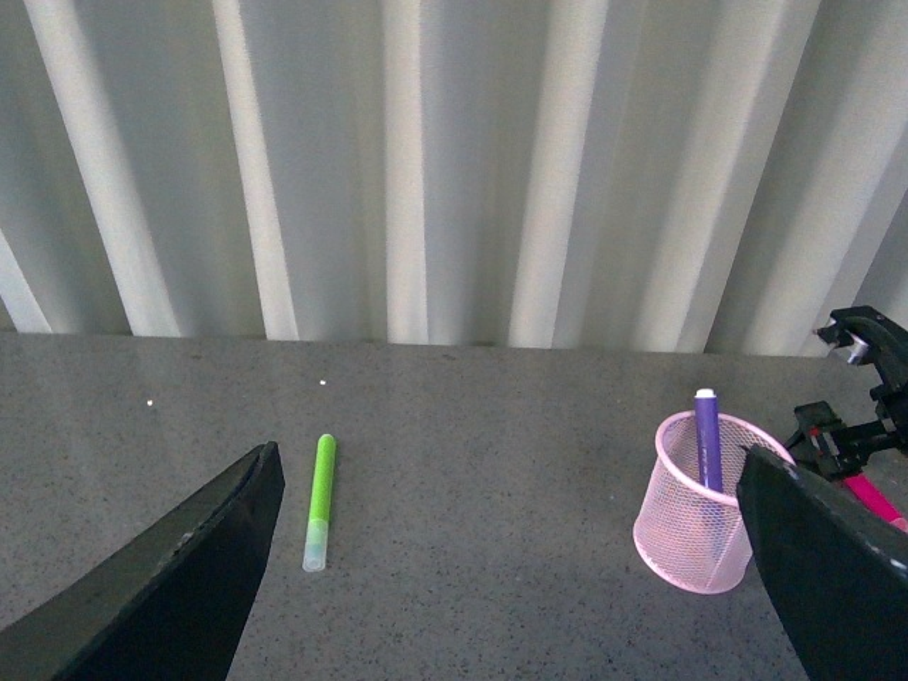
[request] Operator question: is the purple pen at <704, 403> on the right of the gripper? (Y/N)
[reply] Y
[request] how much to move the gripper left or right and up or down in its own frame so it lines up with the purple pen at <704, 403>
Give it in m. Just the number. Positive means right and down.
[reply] (0.167, 0.162)
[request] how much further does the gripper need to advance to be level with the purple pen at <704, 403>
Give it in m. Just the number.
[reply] 0.246
